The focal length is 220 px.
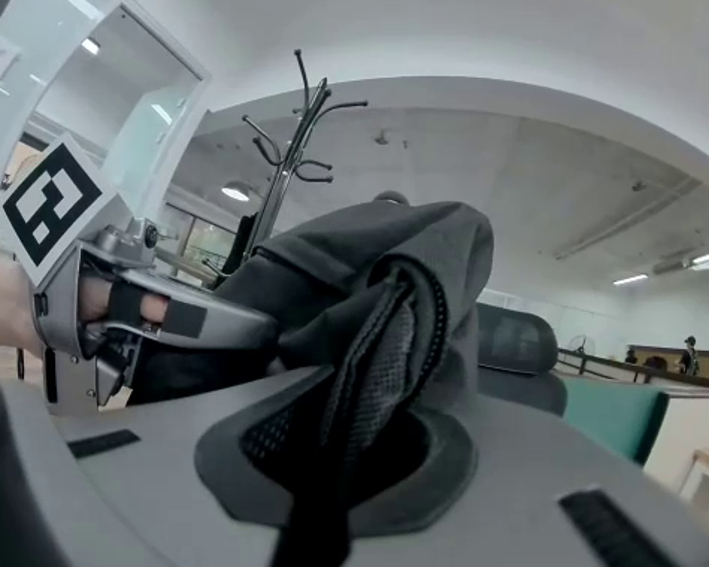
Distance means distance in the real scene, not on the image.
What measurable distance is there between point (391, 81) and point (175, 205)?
15.708 ft

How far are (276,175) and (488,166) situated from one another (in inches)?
136.55

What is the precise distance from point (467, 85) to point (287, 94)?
1.024 m

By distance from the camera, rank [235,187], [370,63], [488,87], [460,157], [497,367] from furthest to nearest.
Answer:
[235,187] → [460,157] → [370,63] → [488,87] → [497,367]

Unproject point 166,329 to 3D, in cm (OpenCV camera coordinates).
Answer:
(-9.3, 2.5, 9.2)

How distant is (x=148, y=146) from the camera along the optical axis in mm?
1095

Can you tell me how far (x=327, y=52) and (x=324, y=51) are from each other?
44mm

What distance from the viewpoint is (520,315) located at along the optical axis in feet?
1.815

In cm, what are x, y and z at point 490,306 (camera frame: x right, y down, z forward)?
(38.2, 7.1, 59.2)

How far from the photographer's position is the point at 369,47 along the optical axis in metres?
0.897

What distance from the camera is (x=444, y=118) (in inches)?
89.62

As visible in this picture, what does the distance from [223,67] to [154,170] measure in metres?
1.039

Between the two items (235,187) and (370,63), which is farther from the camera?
(235,187)

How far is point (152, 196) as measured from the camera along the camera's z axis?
1124mm

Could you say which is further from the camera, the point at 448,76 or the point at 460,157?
the point at 460,157

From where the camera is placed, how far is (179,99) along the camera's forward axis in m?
1.107

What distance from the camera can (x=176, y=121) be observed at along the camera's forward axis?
3.527 ft

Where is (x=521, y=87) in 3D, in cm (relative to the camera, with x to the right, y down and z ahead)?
(77.4, -84.8, 65.7)

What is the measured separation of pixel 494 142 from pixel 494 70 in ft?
7.445

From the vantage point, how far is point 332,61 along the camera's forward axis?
37.90 inches

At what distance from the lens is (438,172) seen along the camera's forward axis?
3238mm

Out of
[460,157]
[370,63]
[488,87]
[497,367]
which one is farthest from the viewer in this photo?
[460,157]

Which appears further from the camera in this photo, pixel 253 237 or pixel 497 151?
pixel 497 151
